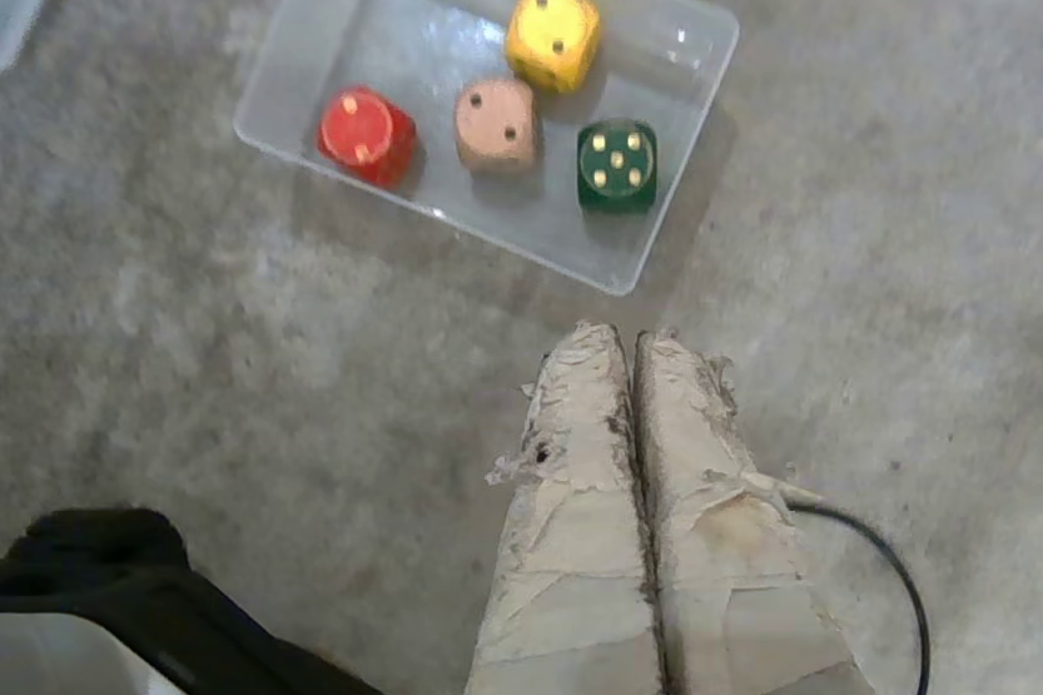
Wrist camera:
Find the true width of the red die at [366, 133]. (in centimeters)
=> Looks like 6.2 centimeters.
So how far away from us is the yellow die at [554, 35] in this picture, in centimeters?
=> It's 49.3 centimeters away.
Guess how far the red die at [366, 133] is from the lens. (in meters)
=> That's 0.505 meters.
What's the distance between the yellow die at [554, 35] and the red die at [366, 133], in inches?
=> Approximately 5.2 inches.
